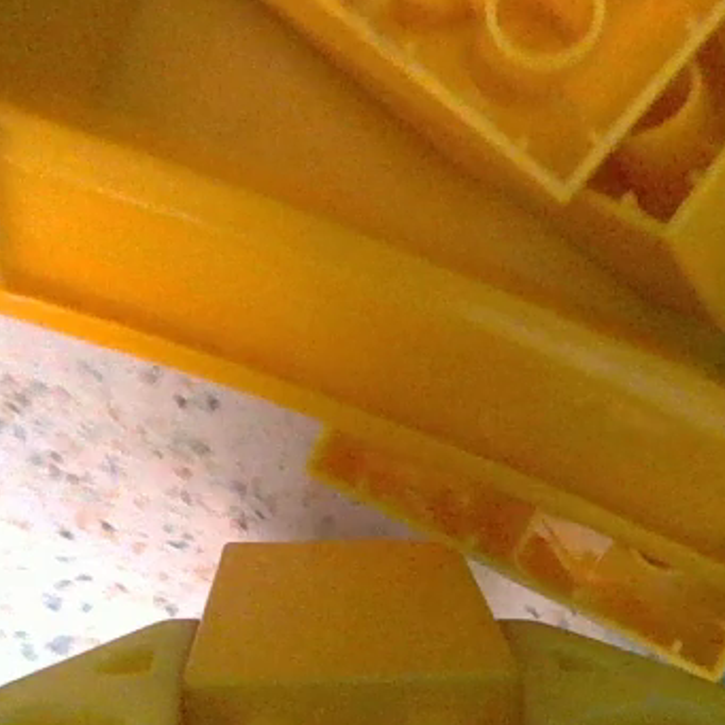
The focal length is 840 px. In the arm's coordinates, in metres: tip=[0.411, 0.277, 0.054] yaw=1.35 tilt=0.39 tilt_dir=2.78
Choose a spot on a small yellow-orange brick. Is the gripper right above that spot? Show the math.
Small yellow-orange brick: pixel (334, 634)
Going straight down, the gripper lands at: (355, 666)
Error right in the image ≈ -0.003 m
Error up in the image ≈ 0.009 m
Image right, in the arm's axes = (cos(yaw), sin(yaw)) = (cos(1.35), sin(1.35)) = (0.219, 0.976)
Image up, in the arm's axes = (-sin(yaw), cos(yaw)) = (-0.976, 0.219)
Move = error right · image right + error up · image up = -0.003 · (0.219, 0.976) + 0.009 · (-0.976, 0.219) = (-0.009, -0.001) m
Goal = tip + move = (0.411, 0.277) + (-0.009, -0.001) = (0.402, 0.276) m
Distance to move = √((-0.009)² + (-0.001)²) = 0.009 m
Lined up (within 0.02 m)? 0.009 < 0.02, so yes
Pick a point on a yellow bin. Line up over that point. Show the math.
Yellow bin: pixel (362, 317)
Going straight down, the gripper lands at: (355, 666)
Error right in the image ≈ -0.001 m
Error up in the image ≈ 0.039 m
Image right, in the arm's axes = (cos(yaw), sin(yaw)) = (cos(1.35), sin(1.35)) = (0.219, 0.976)
Image up, in the arm's axes = (-sin(yaw), cos(yaw)) = (-0.976, 0.219)
Move = error right · image right + error up · image up = -0.001 · (0.219, 0.976) + 0.039 · (-0.976, 0.219) = (-0.038, 0.008) m
Goal = tip + move = (0.411, 0.277) + (-0.038, 0.008) = (0.373, 0.285) m
Distance to move = √((-0.038)² + 0.008²) = 0.039 m
Lined up already (within 0.02 m)? 0.039 ≥ 0.02, so no
